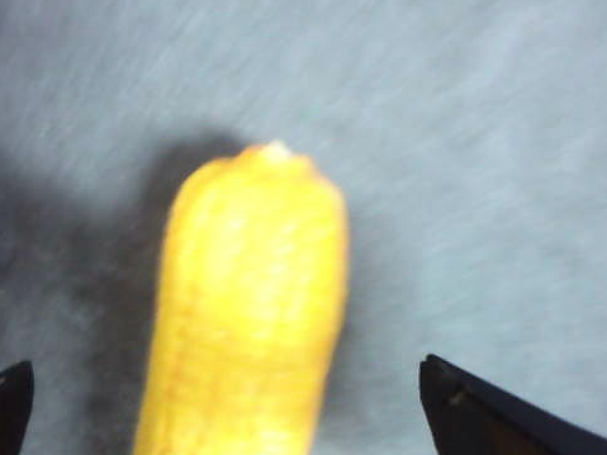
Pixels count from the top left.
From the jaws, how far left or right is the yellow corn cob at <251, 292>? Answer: 5 millimeters right
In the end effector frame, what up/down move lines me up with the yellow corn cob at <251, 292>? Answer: 26 millimeters up
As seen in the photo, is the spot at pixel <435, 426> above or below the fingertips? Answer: below
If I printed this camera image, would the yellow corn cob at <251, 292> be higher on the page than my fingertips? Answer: yes
